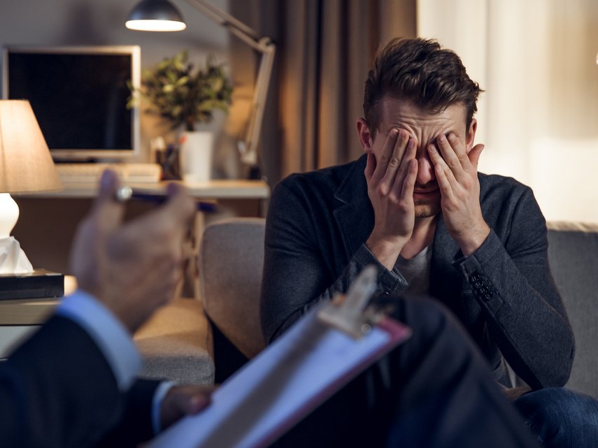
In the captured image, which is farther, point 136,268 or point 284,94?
point 284,94

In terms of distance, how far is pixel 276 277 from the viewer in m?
1.41

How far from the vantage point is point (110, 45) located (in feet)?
10.3

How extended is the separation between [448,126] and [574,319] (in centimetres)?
57

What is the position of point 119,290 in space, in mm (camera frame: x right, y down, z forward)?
(-153, 57, 664)

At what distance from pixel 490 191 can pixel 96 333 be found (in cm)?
102

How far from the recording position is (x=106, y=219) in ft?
2.16

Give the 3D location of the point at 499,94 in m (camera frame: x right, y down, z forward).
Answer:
(0.64, -0.41, 2.48)

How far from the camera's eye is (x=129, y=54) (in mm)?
2970

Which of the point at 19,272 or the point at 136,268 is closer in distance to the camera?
the point at 136,268

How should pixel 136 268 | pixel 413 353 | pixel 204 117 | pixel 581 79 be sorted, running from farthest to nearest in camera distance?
pixel 204 117
pixel 581 79
pixel 413 353
pixel 136 268

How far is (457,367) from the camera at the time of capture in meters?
0.78

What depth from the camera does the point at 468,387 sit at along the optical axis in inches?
29.9

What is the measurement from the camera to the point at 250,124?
3.00 metres

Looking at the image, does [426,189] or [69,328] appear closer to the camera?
[69,328]

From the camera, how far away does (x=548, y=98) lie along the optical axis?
2.49 meters

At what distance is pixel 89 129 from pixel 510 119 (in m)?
1.57

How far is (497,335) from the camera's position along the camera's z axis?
134cm

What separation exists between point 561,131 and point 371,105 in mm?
1237

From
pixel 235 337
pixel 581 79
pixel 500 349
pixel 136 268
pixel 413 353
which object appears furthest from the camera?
pixel 581 79

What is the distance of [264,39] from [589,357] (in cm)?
176

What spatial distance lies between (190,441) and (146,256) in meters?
0.19

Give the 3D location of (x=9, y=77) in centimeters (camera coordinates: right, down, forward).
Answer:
(-110, -56, 295)
